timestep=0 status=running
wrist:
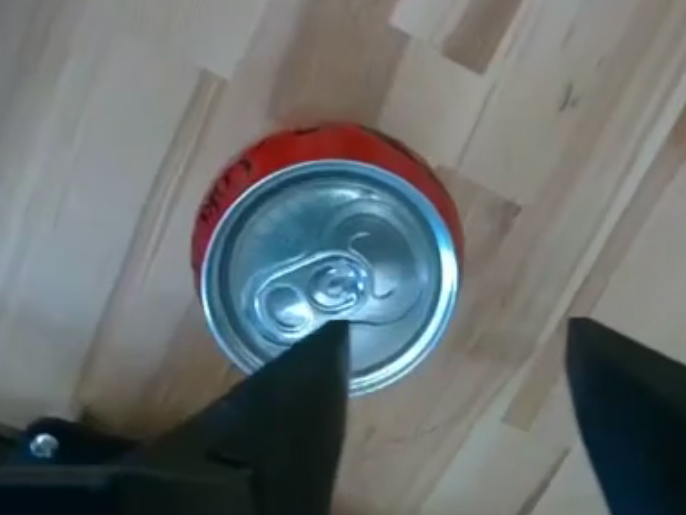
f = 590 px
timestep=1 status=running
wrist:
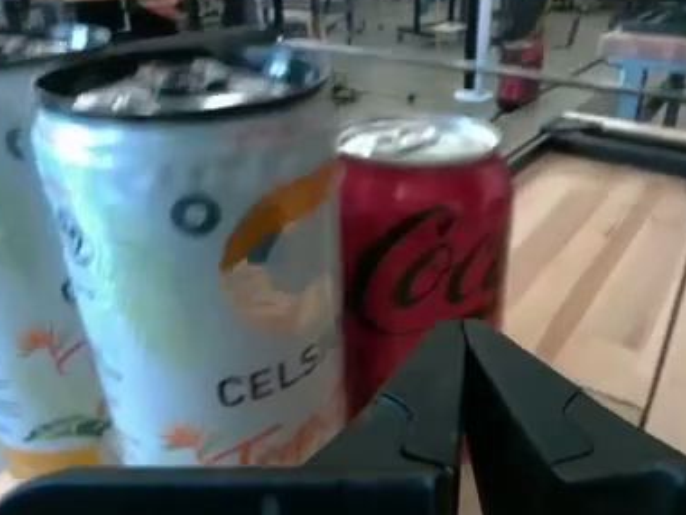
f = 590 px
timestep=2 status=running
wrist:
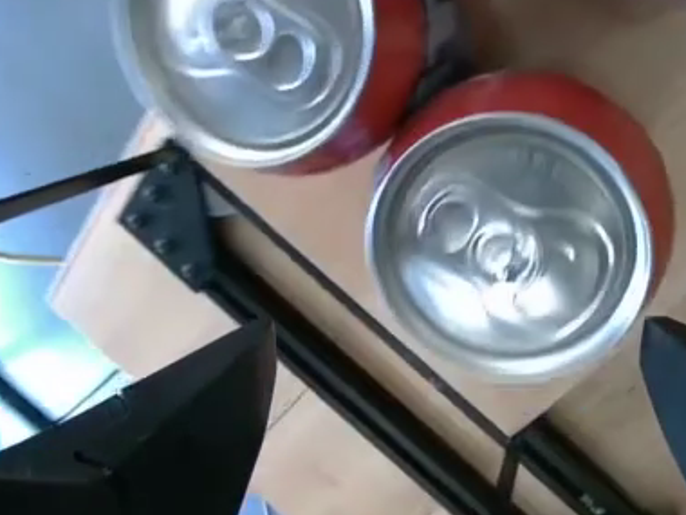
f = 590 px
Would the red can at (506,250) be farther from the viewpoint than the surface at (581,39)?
nope

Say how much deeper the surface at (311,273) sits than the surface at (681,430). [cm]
Just about 21 cm.

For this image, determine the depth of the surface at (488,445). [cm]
Estimated at 31 cm.

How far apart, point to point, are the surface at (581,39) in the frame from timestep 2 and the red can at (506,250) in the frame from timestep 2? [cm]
I'd say 10 cm.

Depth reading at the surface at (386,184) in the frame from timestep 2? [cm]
Approximately 15 cm.

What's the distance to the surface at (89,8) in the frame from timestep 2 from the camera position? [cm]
The camera is 124 cm from the surface at (89,8) in the frame from timestep 2.

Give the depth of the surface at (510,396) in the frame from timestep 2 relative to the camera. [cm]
The depth is 26 cm.

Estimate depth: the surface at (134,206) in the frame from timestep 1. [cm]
It's roughly 10 cm from the lens.

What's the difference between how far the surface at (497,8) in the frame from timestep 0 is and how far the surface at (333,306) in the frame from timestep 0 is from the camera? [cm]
10 cm, approximately.

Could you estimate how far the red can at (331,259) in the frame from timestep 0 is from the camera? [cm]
Its depth is about 12 cm.

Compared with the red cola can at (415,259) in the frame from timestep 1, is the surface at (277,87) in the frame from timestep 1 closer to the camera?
yep

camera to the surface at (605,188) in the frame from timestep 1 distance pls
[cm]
Its depth is about 57 cm.

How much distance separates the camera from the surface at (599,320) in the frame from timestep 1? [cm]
It's roughly 37 cm from the lens.

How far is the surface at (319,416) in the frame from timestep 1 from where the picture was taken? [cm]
Close to 14 cm.

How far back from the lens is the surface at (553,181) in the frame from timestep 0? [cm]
Looks like 25 cm.

